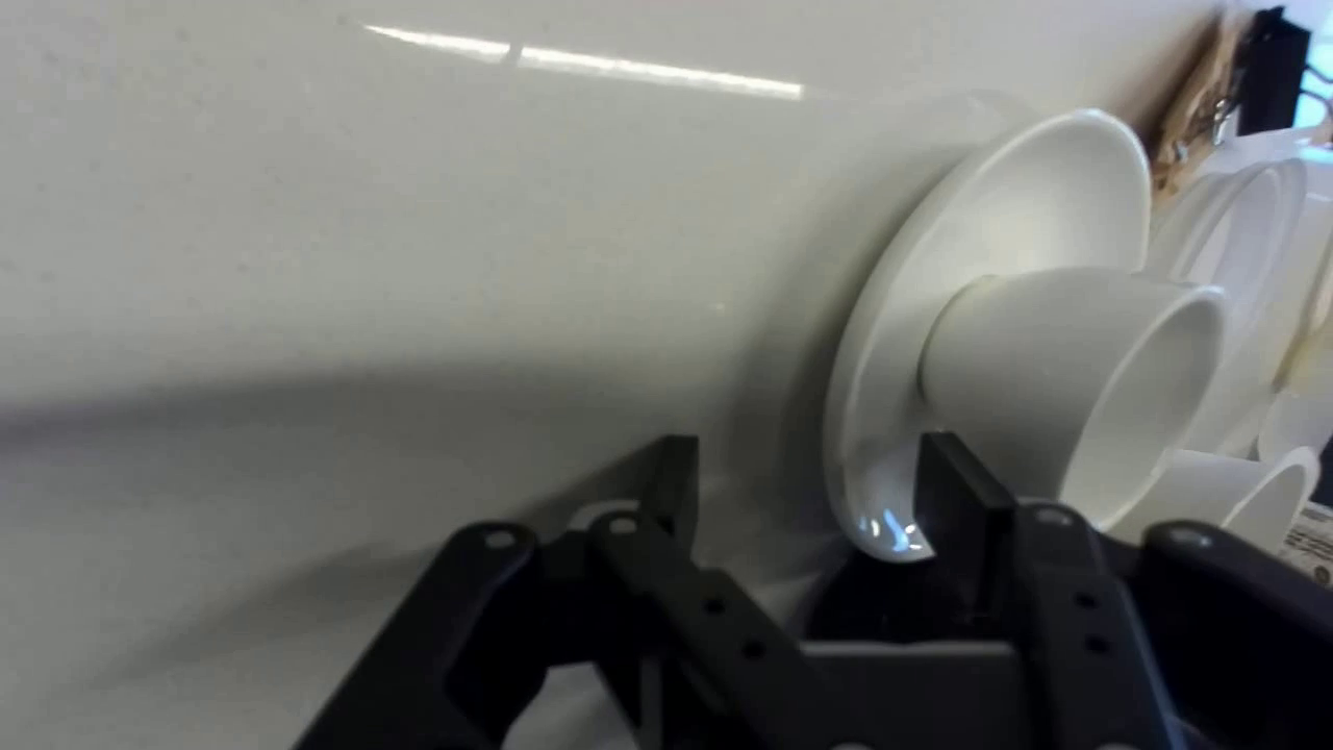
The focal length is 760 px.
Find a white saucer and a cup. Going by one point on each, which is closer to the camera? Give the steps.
White saucer: pixel (1038, 206), depth ≈ 18.6 cm
Cup: pixel (1071, 352), depth ≈ 15.5 cm
Comparison: 15.5 < 18.6
Closer: cup
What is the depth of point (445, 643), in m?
0.10
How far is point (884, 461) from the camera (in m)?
0.19
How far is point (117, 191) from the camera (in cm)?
9.0
